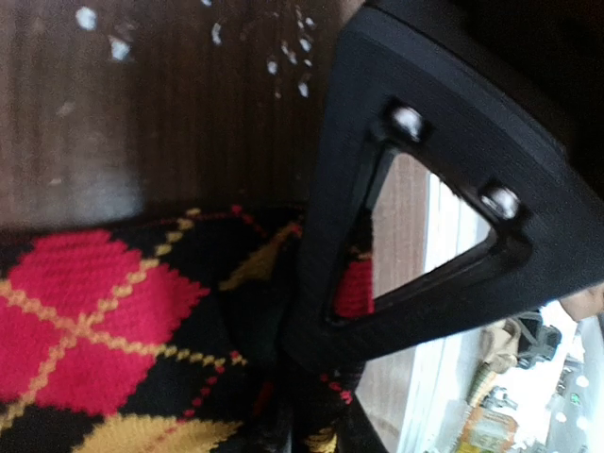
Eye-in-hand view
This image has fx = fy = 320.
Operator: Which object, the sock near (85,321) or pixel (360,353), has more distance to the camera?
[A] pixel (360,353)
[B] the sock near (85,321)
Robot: [A]
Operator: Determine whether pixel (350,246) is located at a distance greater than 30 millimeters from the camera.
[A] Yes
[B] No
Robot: [A]
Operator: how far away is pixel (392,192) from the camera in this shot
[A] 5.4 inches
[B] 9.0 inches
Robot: [A]
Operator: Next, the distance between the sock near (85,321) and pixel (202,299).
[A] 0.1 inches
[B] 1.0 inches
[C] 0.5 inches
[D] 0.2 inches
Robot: [B]
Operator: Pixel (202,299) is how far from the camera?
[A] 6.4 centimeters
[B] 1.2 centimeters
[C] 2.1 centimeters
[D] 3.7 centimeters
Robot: [A]
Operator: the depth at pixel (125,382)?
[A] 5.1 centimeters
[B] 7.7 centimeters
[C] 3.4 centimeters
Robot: [A]
